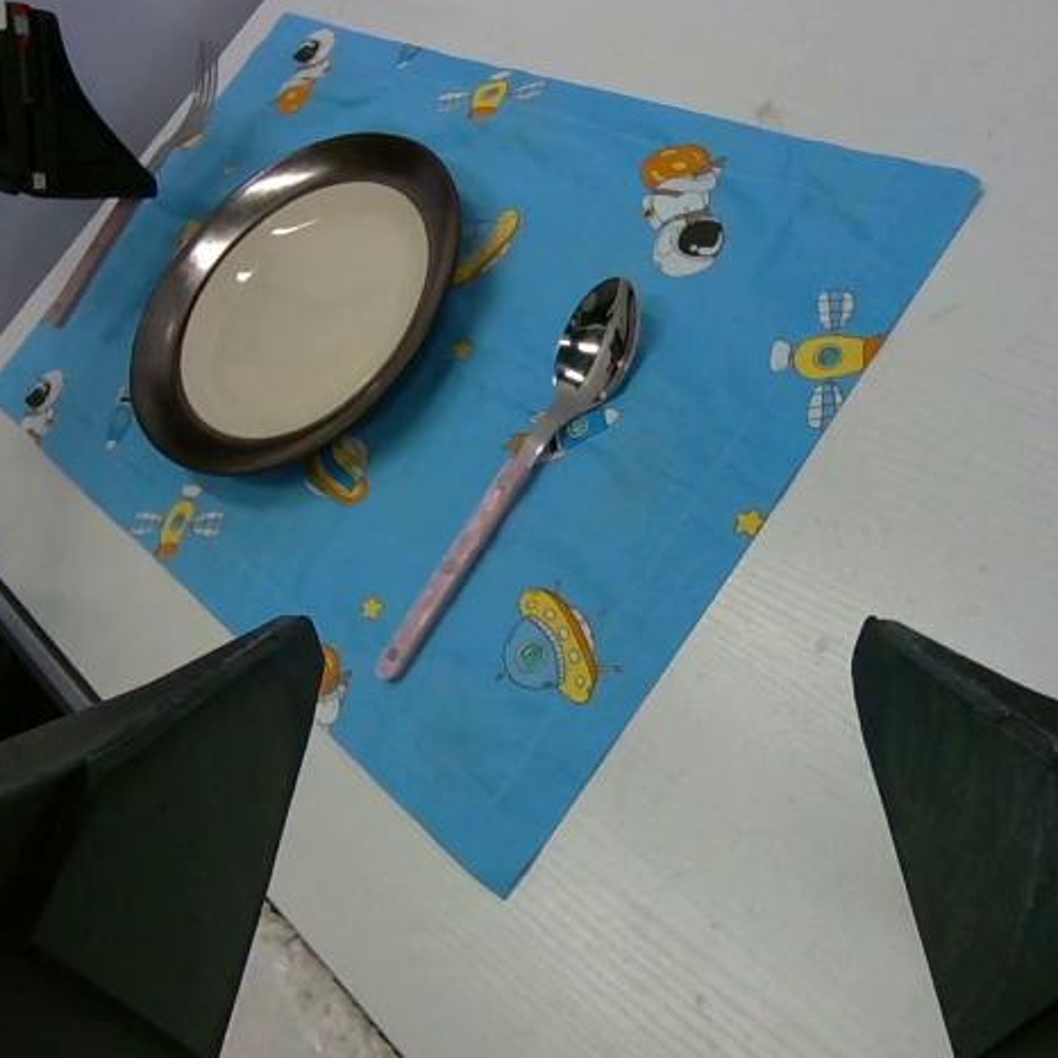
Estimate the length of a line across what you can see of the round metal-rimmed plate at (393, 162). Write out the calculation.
Physical span ≈ 21.9 cm
Edge pixels: (166, 452), (430, 150)
Span in the image = √((430 - 166)² + (452 - 150)²) = 401 px
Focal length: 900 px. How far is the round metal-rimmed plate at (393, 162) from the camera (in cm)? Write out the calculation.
Distance = focal length × physical span / span in the image = 900 × 21.9 / 401 = 49.2 cm
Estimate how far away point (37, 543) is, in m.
0.544
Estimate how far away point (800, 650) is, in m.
0.334
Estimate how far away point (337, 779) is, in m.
0.391
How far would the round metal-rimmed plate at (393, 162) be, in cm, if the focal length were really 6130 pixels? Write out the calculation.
Distance = focal length × physical span / span in the image = 6130 × 21.9 / 401 = 334.8 cm
